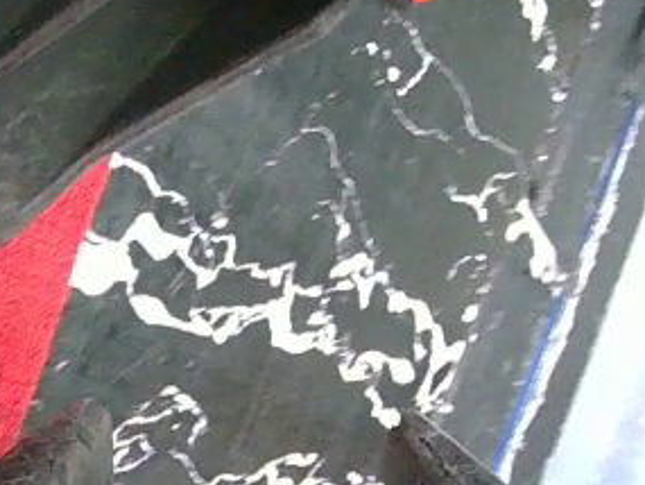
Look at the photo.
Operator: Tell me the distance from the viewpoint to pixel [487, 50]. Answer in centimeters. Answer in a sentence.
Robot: Seen from the camera, pixel [487, 50] lies at a depth of 30.9 cm.
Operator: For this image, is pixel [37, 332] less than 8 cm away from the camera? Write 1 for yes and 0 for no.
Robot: 0
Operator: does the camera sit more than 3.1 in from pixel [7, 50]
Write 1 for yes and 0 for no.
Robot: 1
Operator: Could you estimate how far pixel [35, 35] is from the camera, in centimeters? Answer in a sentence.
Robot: The depth of pixel [35, 35] is 13.1 cm.
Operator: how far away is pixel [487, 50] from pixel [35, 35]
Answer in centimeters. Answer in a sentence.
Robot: The distance of pixel [35, 35] from pixel [487, 50] is about 20.1 cm.
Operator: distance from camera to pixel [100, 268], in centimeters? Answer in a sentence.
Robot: The z-distance from the camera to pixel [100, 268] is 19.8 cm.
